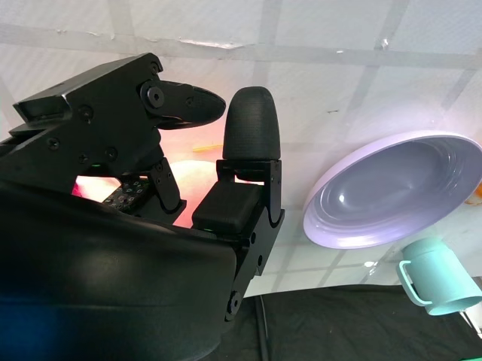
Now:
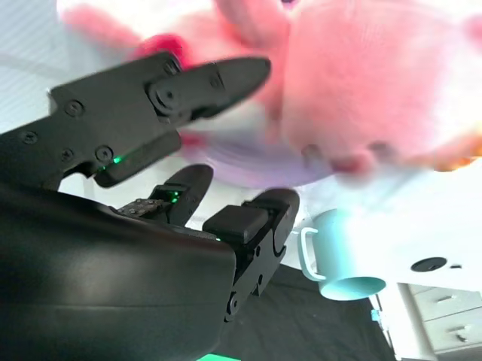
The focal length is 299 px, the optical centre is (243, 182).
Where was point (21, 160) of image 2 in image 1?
on the gripper
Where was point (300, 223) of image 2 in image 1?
[390, 254]
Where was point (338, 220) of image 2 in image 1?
[427, 249]
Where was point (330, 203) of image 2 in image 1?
[417, 236]
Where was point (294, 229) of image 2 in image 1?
[385, 258]
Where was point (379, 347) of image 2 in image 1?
[461, 330]
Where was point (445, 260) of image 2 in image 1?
out of view
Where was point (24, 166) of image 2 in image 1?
on the gripper
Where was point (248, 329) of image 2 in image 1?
[340, 338]
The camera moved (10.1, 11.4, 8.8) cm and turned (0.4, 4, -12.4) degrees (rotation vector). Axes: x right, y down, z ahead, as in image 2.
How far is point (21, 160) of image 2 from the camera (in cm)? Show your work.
Same point in image 1: it moves with the camera, so can't triangulate
Depth ≈ 6.4 cm
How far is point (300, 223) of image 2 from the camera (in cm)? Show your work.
Same point in image 1: (390, 254)
Lens distortion: small
With the camera's turn undone = (390, 254) rotated by (-0.4, -4, 12.4) degrees = (347, 281)
Disparity in y = 281 - 223 = 58 px
Pixels from centre = 281 - 182 = 99 px
Depth = (focal length * move down - pixels from centre * move ahead) / disparity = (299 * 11.4 - 99 * 8.8) / 58 = (3408.6 - 871.2) / 58 = 2537.4 / 58 = 43.7 cm
